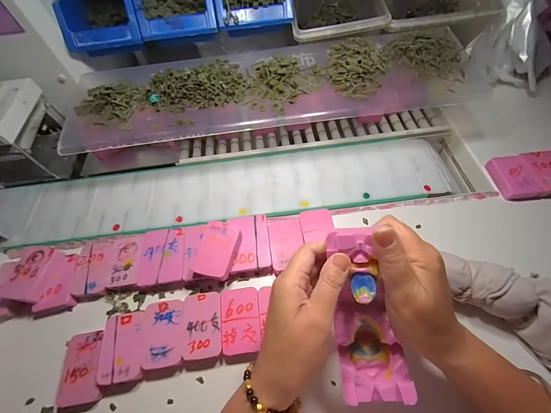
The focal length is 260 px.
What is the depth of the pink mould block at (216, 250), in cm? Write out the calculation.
Edge pixels: (227, 222), (207, 276)
Physical span ≈ 7.6 cm
Apparent span = √((227 - 207)² + (276 - 222)²) = 58 px
Depth = focal length × physical span / apparent span = 260 × 7.6 / 58 = 34.1 cm
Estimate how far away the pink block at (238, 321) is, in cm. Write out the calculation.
Edge pixels: (237, 288), (242, 353)
Physical span ≈ 7.9 cm
Apparent span = √((242 - 237)² + (353 - 288)²) = 65 px
Depth = focal length × physical span / apparent span = 260 × 7.9 / 65 = 31.6 cm
